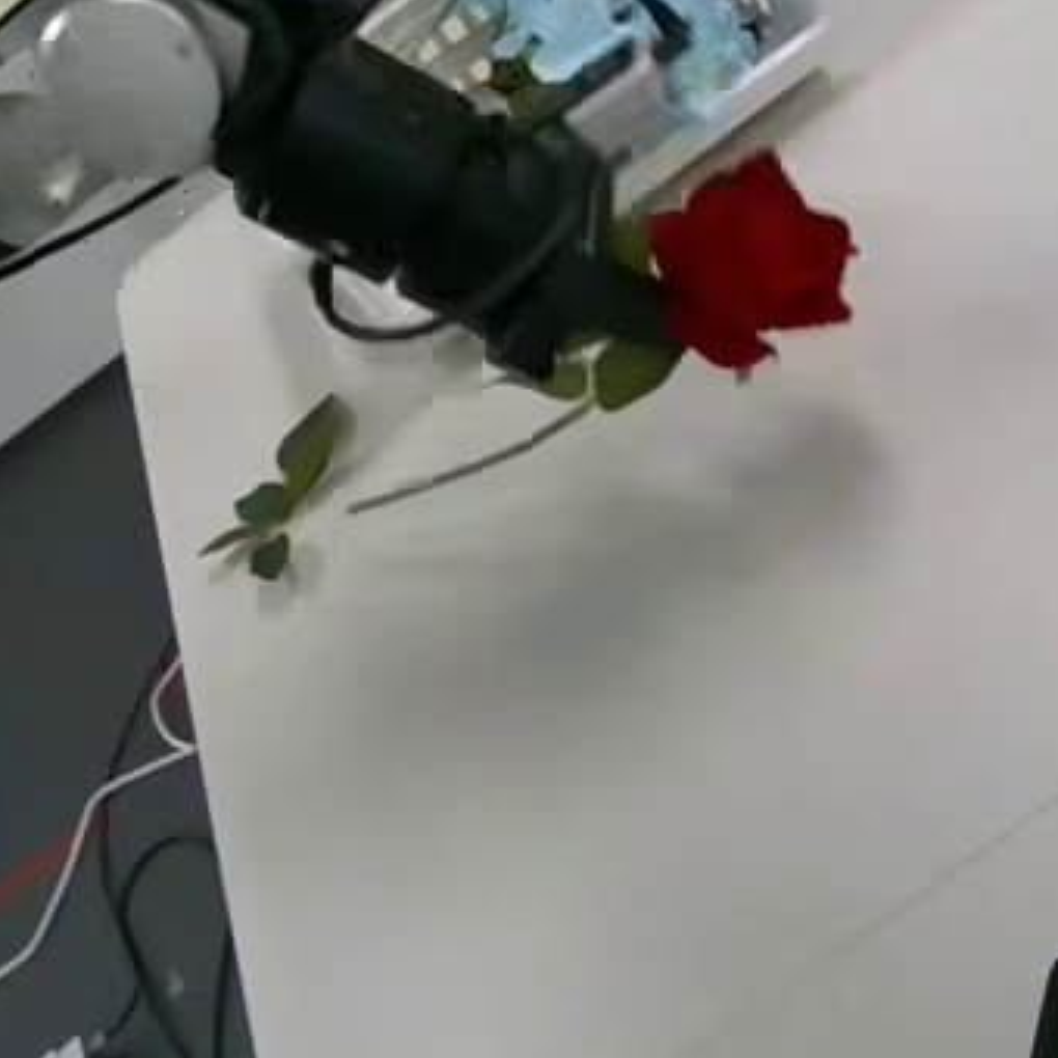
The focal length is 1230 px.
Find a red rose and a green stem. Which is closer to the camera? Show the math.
Red rose: pixel (748, 253), depth: about 49.7 cm
Green stem: pixel (496, 462), depth: about 68.1 cm
Comparison: 49.7 < 68.1
Closer to the camera: red rose
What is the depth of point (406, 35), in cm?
91.4
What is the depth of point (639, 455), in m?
0.626
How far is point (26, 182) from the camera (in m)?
0.471
